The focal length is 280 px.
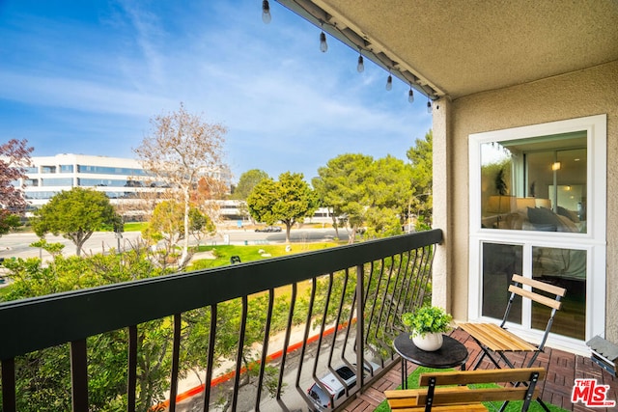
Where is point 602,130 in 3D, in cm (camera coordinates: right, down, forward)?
(267, -69, 251)

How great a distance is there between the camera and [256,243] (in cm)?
1177

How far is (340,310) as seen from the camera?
1.71 metres

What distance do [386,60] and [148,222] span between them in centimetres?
755

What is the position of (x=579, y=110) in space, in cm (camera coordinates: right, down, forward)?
(257, -91, 262)

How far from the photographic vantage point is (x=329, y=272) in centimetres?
172

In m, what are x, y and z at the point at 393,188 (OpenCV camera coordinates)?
(4.55, -0.94, 14.86)

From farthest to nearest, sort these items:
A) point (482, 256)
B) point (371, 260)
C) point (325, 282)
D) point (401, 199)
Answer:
point (401, 199), point (325, 282), point (482, 256), point (371, 260)

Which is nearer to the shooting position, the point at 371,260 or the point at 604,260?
the point at 371,260

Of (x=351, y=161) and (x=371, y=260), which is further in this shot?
(x=351, y=161)

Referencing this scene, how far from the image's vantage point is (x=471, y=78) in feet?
9.21

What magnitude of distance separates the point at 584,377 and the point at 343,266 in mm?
2376

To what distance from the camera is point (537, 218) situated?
2.95m

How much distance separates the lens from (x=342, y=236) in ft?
51.1

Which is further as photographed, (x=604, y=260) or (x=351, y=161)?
(x=351, y=161)

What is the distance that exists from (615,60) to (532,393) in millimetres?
3061

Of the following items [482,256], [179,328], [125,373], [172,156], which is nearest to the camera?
[179,328]

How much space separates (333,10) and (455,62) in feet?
4.35

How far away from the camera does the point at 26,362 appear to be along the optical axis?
3.38 meters

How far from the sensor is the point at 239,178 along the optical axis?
1145cm

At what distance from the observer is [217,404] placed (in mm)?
5297

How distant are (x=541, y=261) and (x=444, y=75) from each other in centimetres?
218

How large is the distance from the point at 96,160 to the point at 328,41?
7772 millimetres
